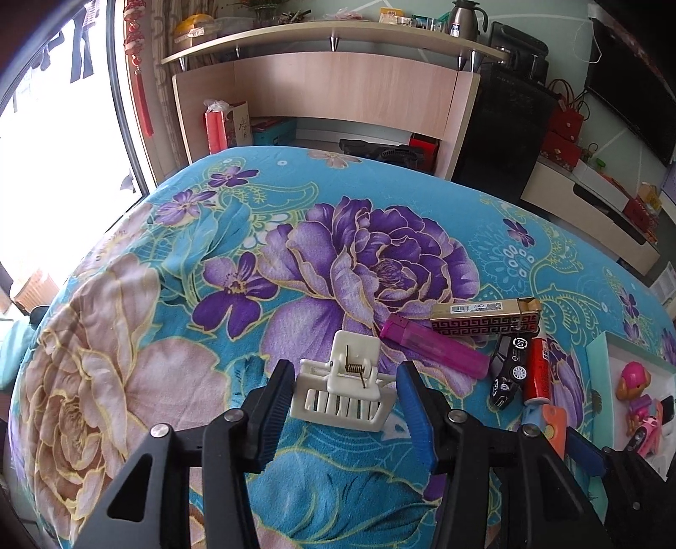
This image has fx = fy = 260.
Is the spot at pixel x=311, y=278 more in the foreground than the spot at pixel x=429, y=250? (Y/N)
Y
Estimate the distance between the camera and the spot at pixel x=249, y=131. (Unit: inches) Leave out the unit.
42.2
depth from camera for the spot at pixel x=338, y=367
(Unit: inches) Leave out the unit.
4.4
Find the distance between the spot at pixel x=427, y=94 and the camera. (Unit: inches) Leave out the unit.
35.2
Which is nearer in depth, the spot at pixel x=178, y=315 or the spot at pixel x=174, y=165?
spot at pixel x=178, y=315
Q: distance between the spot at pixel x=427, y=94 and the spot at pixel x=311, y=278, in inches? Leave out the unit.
49.1
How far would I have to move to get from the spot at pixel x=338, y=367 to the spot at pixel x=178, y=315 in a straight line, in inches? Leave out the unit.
5.2
